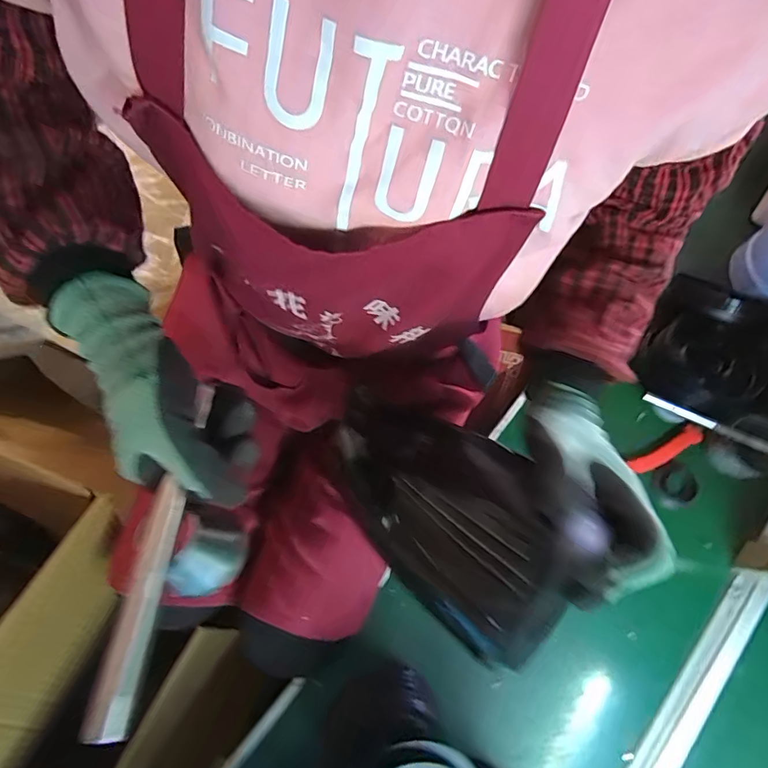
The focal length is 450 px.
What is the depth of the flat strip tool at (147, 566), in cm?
26.7
